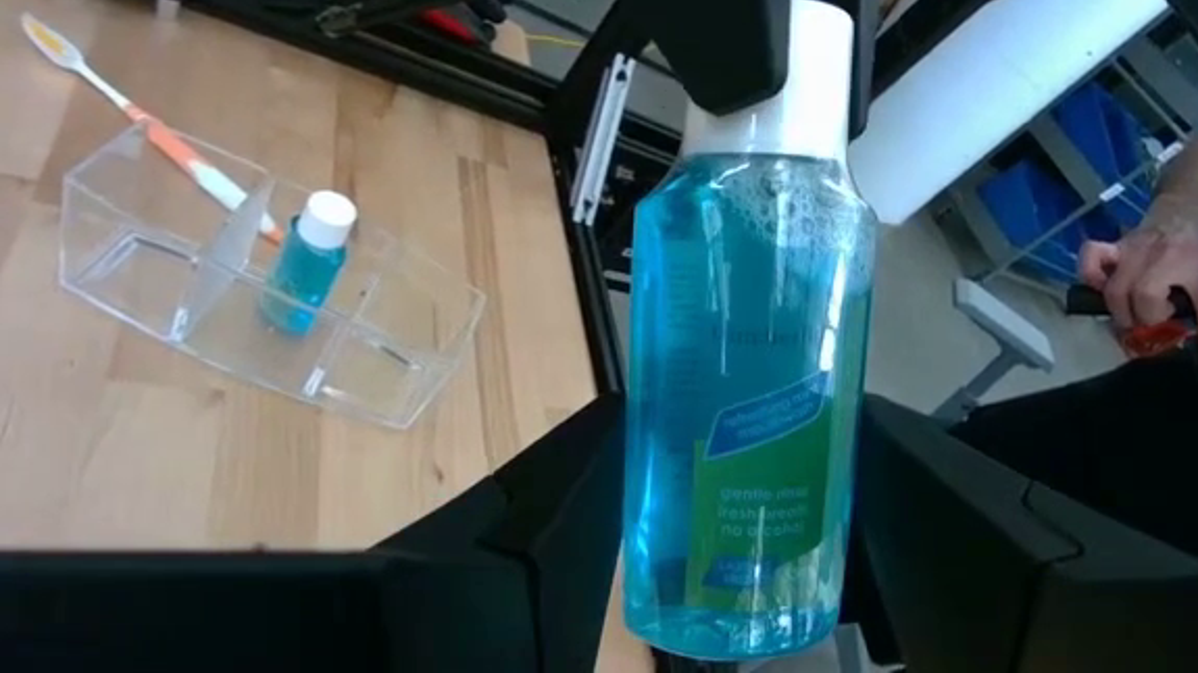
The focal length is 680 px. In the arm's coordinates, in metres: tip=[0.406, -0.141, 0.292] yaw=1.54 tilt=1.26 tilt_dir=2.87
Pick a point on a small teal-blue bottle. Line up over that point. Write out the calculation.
Small teal-blue bottle: pixel (757, 217)
Spot straight below the gripper: (735, 422)
Gap right in the image ≈ -0.021 m (measured parallel to the ground, though from here the point appears right of the landing spot)
Gap up in the image ≈ 0.004 m
Image right, in the arm's axes = (cos(yaw), sin(yaw)) = (cos(1.54), sin(1.54)) = (0.031, 1.000)
Image up, in the arm's axes = (-sin(yaw), cos(yaw)) = (-1.000, 0.031)
Move = gap right × image right + gap up × image up = -0.021 × (0.031, 1.000) + 0.004 × (-1.000, 0.031) = (-0.005, -0.021) m
Goal = tip + move = (0.406, -0.141) + (-0.005, -0.021) = (0.401, -0.162) m
Distance to move = √((-0.005)² + (-0.021)²) = 0.022 m
Already lined up (within 0.02 m)? 0.022 ≥ 0.02, so no
